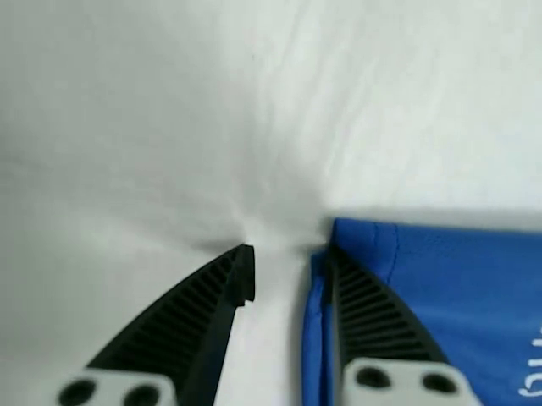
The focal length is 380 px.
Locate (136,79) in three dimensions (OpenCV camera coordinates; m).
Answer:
(-0.035, -0.033, 0.102)

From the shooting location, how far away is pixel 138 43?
98 millimetres

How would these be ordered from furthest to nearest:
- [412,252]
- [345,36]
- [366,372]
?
[412,252] > [345,36] > [366,372]

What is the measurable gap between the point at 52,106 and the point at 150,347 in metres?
0.070

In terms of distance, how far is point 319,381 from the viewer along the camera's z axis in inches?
5.84

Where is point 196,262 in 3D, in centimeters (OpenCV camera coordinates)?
(-2.5, 2.0, 13.0)

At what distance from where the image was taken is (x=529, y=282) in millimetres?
129

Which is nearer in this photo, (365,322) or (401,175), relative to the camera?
(365,322)

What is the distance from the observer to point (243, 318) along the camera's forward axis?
0.466 ft

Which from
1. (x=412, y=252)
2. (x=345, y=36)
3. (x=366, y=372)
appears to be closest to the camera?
(x=366, y=372)

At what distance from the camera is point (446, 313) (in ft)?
0.440

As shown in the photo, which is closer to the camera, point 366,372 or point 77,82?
point 366,372

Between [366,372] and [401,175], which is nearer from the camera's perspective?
[366,372]

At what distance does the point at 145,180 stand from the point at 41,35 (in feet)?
0.147

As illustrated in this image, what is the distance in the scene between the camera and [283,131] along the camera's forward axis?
0.358 feet

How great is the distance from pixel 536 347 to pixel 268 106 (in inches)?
5.12

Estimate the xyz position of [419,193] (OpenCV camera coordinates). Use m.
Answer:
(0.046, -0.003, 0.119)

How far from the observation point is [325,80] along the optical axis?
10.3 cm

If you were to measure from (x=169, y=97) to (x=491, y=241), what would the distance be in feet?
0.356

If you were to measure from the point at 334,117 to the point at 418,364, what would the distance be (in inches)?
2.57

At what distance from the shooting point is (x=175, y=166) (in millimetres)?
113

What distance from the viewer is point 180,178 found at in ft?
0.378

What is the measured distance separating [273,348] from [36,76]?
4.71 inches
